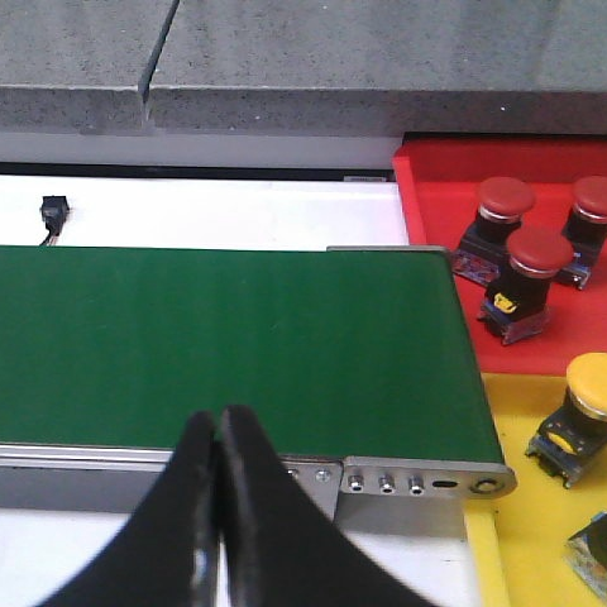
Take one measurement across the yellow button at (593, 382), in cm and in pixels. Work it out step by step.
Real size ≈ 3.4 cm
Edge pixels: (593, 353), (593, 417)
Apparent size = 417 - 353 = 64 px
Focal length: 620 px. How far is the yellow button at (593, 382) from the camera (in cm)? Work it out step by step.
Distance = focal length × real size / apparent size = 620 × 3.4 / 64 = 32.9 cm
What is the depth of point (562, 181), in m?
0.547
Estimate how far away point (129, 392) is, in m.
0.334
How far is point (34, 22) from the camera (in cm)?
61.2
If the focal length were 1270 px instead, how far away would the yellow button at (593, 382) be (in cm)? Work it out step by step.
Distance = focal length × real size / apparent size = 1270 × 3.4 / 64 = 67.5 cm
